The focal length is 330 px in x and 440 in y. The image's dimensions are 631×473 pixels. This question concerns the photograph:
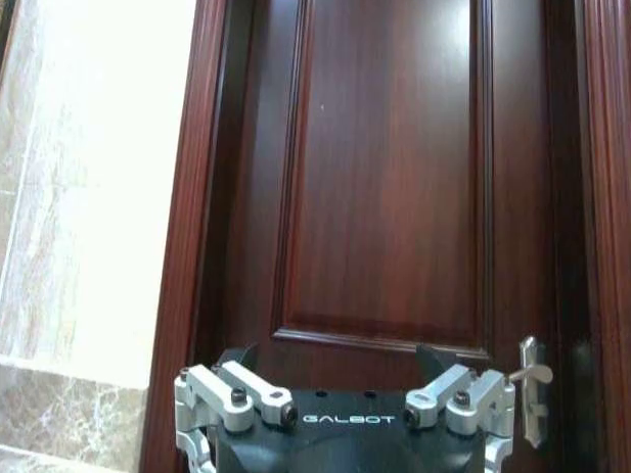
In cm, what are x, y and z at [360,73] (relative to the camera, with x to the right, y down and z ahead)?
(10.2, -27.7, 75.7)

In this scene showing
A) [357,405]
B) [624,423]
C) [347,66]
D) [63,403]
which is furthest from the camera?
[347,66]

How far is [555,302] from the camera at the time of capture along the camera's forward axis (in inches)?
24.00

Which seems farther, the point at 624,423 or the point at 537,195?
the point at 537,195

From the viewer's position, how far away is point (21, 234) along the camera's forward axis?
72.8 centimetres

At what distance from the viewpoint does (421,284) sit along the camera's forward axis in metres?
0.658

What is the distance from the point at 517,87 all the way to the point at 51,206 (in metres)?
1.007

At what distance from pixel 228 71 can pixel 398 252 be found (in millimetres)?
455

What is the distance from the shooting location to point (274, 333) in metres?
0.693

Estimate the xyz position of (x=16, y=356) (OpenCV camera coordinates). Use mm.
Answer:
(-596, 180, 675)

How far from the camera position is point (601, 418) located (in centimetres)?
49.4

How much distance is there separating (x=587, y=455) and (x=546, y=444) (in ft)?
0.195

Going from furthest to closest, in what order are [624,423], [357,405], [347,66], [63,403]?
[347,66] → [63,403] → [624,423] → [357,405]

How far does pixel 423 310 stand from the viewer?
0.649 meters

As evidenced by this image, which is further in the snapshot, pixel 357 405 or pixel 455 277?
pixel 455 277

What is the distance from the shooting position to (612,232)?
514 mm

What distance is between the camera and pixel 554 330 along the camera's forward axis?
599 millimetres

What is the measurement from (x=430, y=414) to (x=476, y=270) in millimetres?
594

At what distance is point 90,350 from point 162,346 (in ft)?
0.553

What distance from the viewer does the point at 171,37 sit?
75.5cm

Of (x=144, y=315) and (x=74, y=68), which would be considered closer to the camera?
(x=144, y=315)

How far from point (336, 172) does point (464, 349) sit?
370mm

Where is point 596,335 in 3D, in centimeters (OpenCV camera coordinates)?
(44.2, 11.7, 51.2)
